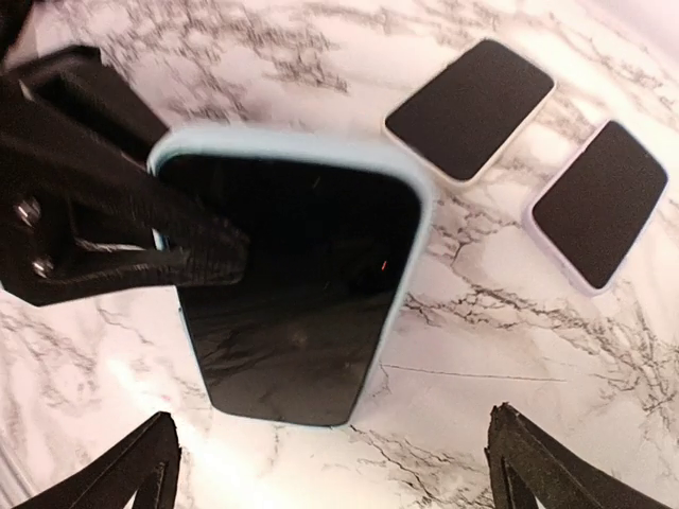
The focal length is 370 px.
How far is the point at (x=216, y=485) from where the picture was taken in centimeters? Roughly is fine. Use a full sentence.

The point at (x=216, y=485) has a depth from the camera of 17 centimetres.

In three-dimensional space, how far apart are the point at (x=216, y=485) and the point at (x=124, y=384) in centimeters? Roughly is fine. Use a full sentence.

Measured point to point, the point at (x=216, y=485) and the point at (x=124, y=384) are 8 centimetres apart.

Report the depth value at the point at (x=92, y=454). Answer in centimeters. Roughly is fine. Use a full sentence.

The point at (x=92, y=454) is at a depth of 18 centimetres.

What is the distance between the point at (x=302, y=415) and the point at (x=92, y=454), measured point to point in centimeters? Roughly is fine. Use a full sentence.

Going straight from the point at (x=302, y=415) to the point at (x=92, y=454) covers 15 centimetres.

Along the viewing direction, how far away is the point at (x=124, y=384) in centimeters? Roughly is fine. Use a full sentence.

The distance from the camera to the point at (x=124, y=384) is 19 centimetres.

